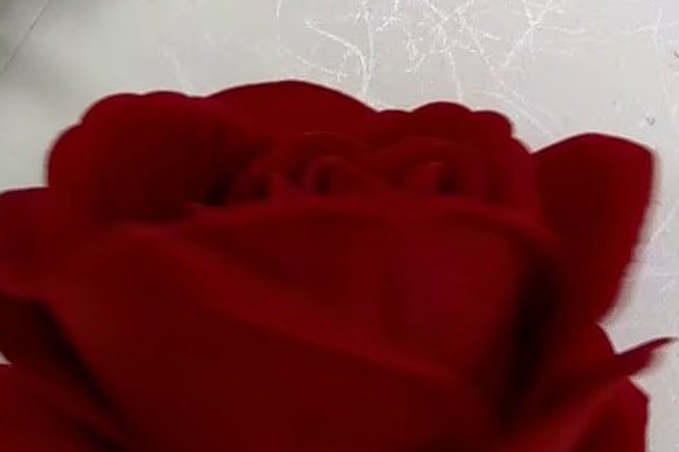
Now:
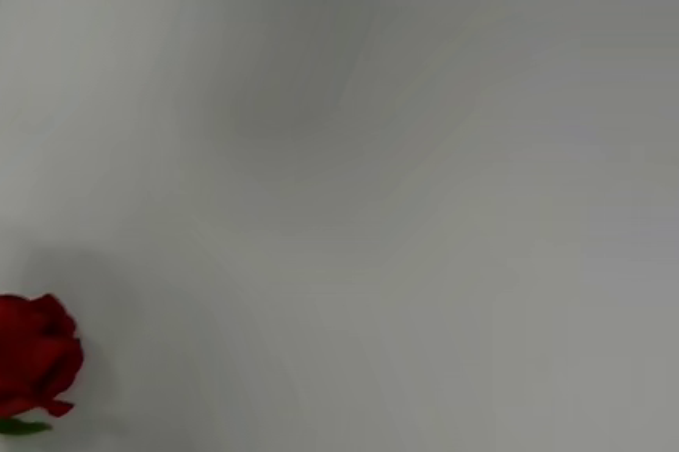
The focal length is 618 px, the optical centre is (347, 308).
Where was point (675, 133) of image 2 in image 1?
out of view
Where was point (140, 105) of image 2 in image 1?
out of view
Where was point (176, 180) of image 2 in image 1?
out of view
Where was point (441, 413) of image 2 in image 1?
out of view
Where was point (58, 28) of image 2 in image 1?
out of view
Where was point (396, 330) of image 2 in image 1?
out of view
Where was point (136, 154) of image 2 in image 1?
out of view
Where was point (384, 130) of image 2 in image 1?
out of view
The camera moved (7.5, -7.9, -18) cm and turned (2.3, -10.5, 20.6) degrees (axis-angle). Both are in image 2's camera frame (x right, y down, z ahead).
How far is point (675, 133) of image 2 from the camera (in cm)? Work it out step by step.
Same point in image 1: out of view, so can't triangulate
Depth by eye ≈ 23.8 cm
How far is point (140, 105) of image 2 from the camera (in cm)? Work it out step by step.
Same point in image 1: out of view, so can't triangulate
Depth by eye ≈ 31.7 cm
